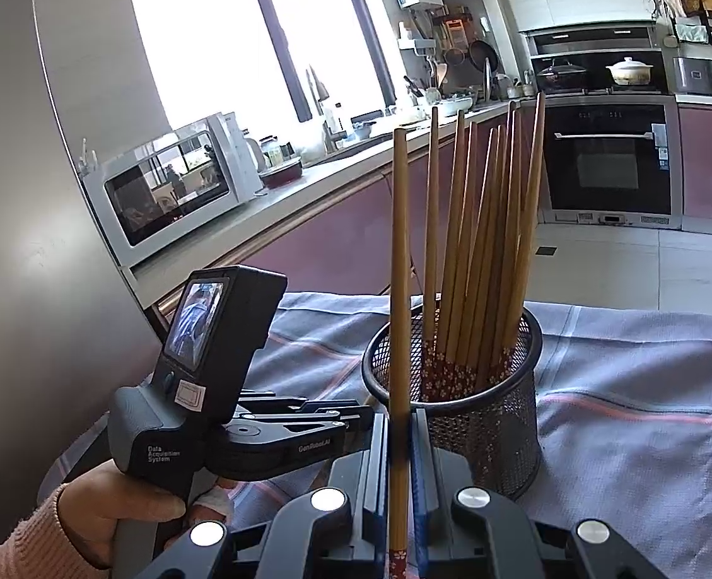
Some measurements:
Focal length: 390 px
> At what distance from the camera does the spot at pixel 560,156 appear? Answer in cm. Leave out the unit.
193
> Tell me how much more distant the spot at pixel 183,271 is than the spot at pixel 328,445. Answer in cm. Leave out the unit.
49
> Which of the two, the spot at pixel 168,263 or the spot at pixel 537,507, is further from the camera?
spot at pixel 168,263
